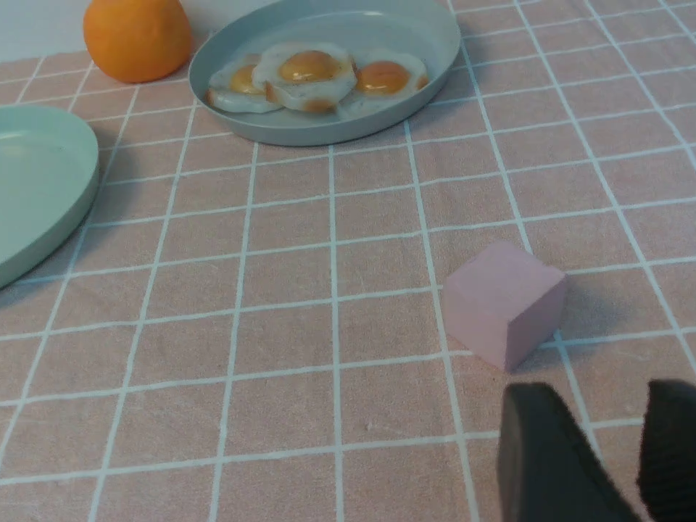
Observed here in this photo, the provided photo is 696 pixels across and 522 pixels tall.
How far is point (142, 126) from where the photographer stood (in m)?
0.449

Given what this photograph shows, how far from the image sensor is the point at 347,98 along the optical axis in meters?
0.425

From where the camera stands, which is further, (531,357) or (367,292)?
(367,292)

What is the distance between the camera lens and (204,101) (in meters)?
0.441

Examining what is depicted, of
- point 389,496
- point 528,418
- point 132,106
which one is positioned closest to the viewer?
point 528,418

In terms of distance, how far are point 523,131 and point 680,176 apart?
0.087m

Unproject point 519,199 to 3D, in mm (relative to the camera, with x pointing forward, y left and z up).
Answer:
(345, -89, 32)

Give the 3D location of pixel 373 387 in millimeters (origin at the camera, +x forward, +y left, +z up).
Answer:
(275, -10, -53)

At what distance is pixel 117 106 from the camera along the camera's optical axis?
0.474 meters

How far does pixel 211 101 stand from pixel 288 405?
0.805ft

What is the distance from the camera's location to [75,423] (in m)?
0.283

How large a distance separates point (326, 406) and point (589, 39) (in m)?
0.318

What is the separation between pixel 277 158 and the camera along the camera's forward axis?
402 millimetres

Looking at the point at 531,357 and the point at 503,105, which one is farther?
the point at 503,105

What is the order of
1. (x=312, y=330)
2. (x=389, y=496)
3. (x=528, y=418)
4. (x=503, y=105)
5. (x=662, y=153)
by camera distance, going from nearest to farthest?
(x=528, y=418) → (x=389, y=496) → (x=312, y=330) → (x=662, y=153) → (x=503, y=105)

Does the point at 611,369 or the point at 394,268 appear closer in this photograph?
the point at 611,369

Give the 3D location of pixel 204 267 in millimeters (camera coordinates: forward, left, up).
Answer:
(342, 75, -3)

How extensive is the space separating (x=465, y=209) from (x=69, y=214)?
0.708ft

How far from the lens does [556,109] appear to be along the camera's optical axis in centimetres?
39.5

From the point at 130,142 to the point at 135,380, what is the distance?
0.663 feet

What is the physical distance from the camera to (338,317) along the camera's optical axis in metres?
0.305

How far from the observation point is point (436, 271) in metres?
0.317

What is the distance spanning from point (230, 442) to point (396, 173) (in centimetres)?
18.1
